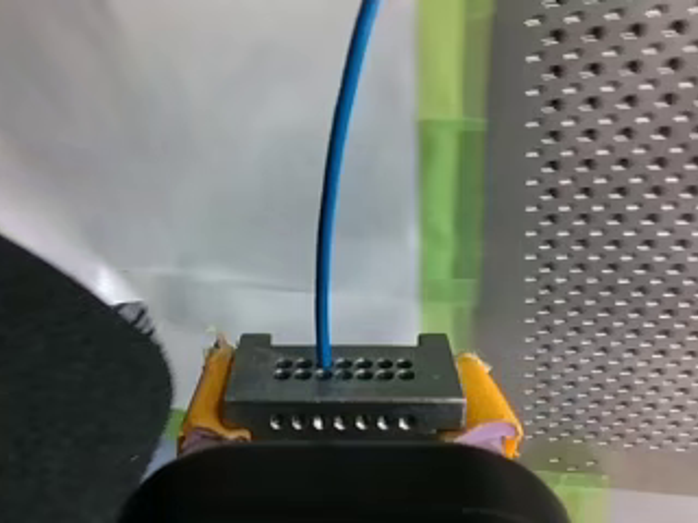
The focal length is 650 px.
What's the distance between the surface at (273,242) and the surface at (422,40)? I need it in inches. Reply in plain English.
The distance separating the surface at (273,242) and the surface at (422,40) is roughly 7.9 inches.
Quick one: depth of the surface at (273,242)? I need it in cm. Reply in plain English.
From where the picture was taken, the surface at (273,242) is about 51.2 centimeters away.
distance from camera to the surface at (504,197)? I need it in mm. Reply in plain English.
The distance between the lens and the surface at (504,197) is 433 millimeters.
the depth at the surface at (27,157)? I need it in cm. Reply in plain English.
From the lens, the surface at (27,157) is about 50.7 centimeters away.
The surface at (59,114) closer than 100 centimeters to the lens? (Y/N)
Y.
